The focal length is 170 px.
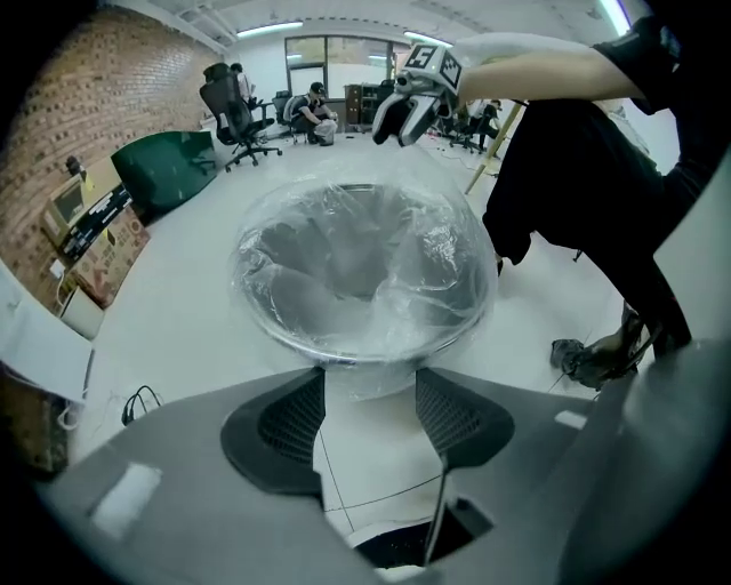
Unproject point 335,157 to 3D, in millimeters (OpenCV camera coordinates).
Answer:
(-326, -1289, 1446)

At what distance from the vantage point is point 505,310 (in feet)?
1.530

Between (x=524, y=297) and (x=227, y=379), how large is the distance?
94.5 centimetres

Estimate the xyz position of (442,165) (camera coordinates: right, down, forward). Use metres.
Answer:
(0.742, -1.227, 1.431)

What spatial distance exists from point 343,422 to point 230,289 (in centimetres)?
51.5

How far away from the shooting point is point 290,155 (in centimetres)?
157.7

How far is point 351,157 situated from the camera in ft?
4.698

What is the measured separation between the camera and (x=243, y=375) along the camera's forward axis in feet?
1.089

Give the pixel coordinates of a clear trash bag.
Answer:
(364, 257)

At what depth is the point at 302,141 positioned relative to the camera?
2.221m

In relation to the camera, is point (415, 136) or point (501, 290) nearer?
point (415, 136)

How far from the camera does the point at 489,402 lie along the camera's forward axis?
0.045m

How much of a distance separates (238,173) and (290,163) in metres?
0.613

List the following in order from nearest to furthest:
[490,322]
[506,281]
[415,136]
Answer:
[415,136]
[490,322]
[506,281]

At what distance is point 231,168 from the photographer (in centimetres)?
150.5

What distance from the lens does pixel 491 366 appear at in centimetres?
36.5

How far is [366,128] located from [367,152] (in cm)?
241.2

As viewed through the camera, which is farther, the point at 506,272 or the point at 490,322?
the point at 506,272
